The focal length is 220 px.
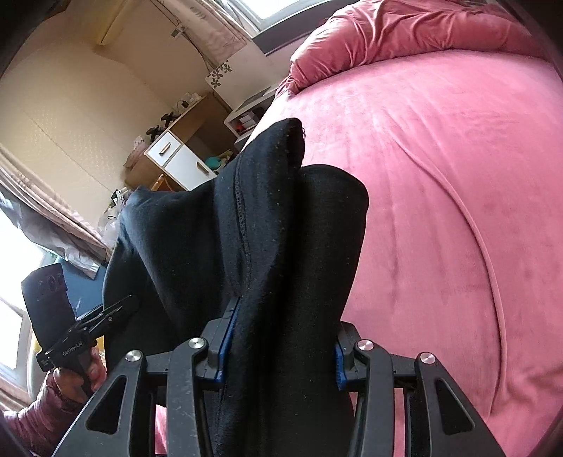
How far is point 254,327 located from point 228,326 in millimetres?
14

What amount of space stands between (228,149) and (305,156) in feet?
6.23

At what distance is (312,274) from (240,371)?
54mm

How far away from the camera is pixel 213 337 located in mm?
86

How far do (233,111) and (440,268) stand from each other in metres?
1.92

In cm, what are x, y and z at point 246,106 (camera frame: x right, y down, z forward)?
(-27.3, -110.6, 144.9)

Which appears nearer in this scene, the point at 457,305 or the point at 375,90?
the point at 457,305

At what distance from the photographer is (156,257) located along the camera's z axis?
0.17m

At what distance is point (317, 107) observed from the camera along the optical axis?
1.811ft

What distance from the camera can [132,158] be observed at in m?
1.39

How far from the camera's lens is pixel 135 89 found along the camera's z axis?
1444mm

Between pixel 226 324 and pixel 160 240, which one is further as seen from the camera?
pixel 160 240

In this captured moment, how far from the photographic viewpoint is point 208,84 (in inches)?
61.54

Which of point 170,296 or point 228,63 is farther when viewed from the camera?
point 228,63

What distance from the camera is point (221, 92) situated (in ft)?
5.08

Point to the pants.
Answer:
(267, 246)

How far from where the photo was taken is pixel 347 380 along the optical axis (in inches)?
2.67

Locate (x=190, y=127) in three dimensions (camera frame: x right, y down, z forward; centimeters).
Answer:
(-83.6, -109.2, 166.7)
